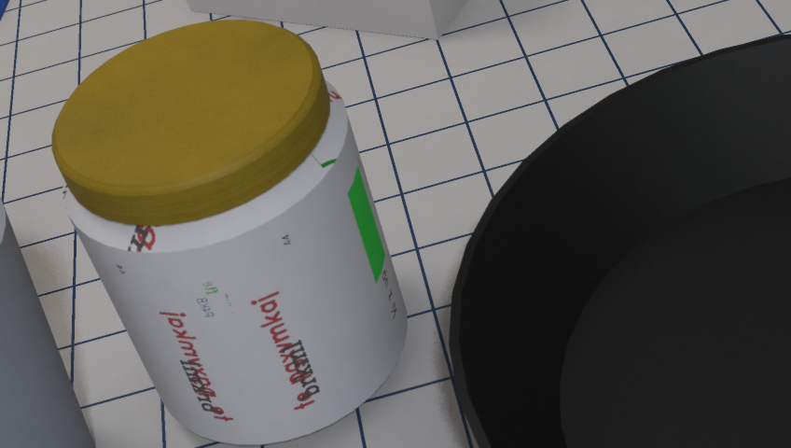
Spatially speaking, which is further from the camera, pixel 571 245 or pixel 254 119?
pixel 571 245

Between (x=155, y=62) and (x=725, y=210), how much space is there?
19.9 centimetres

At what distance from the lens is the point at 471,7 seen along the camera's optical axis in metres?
0.60

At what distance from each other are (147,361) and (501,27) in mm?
238

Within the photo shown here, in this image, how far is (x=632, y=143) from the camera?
18.13 inches

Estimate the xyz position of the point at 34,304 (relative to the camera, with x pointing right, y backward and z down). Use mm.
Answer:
(-106, -398, 24)

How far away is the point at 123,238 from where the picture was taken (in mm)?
380

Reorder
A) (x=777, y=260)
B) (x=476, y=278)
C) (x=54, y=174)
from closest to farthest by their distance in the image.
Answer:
(x=476, y=278), (x=777, y=260), (x=54, y=174)

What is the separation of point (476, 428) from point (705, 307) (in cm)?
10.8

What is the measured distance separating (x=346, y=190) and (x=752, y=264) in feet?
0.47

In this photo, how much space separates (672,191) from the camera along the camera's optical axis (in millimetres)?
466

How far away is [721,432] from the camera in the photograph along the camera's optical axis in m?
0.40

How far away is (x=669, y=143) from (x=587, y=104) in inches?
2.86

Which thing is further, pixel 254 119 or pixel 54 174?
pixel 54 174

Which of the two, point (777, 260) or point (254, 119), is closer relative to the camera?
point (254, 119)

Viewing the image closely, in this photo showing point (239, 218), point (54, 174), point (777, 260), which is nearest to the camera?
point (239, 218)

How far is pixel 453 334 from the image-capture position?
0.39 metres

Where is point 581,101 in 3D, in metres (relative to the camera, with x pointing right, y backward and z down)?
(0.074, -0.534, -0.048)

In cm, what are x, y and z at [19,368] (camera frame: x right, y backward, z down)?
(-10.8, -38.9, 4.2)

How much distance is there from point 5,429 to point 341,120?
13.3 centimetres

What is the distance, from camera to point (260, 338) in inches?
15.69

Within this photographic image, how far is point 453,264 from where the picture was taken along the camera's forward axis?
48.1cm

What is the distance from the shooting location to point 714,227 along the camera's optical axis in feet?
1.51
